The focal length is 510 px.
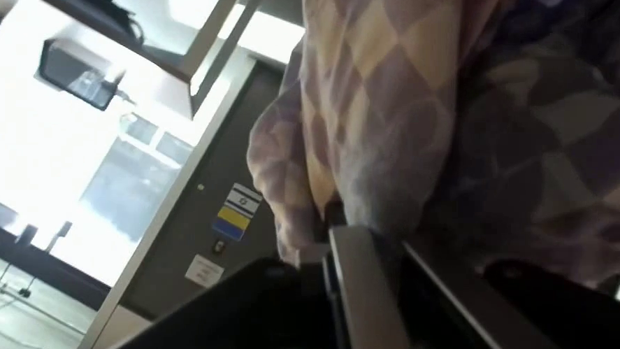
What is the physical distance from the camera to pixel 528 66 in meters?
0.134

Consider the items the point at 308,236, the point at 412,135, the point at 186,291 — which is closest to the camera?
the point at 412,135

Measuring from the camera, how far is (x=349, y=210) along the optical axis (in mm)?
143

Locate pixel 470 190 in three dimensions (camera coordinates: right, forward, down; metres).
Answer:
(0.040, 0.132, 0.004)

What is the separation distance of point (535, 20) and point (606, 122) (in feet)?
0.107

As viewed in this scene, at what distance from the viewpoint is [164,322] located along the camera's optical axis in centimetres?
9.7

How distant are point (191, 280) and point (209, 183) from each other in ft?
2.729

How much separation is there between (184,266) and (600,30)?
438.4 cm

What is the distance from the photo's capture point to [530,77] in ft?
0.437

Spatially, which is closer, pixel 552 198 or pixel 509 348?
pixel 509 348

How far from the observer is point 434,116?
124mm

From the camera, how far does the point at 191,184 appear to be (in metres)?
4.349

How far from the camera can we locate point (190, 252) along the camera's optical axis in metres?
4.308

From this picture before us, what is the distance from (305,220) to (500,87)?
6.7cm

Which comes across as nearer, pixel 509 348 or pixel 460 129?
pixel 509 348

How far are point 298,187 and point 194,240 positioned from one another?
4308 millimetres

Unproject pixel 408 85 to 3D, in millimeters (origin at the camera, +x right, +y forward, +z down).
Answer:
(23, 126, -21)

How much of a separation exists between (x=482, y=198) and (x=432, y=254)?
2.0 centimetres

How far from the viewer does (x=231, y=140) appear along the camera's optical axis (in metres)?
4.429

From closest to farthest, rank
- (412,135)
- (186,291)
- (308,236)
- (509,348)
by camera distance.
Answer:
1. (509,348)
2. (412,135)
3. (308,236)
4. (186,291)

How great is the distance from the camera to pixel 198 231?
4.328 m

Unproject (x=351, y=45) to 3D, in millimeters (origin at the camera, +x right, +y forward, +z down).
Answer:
(11, 139, -35)
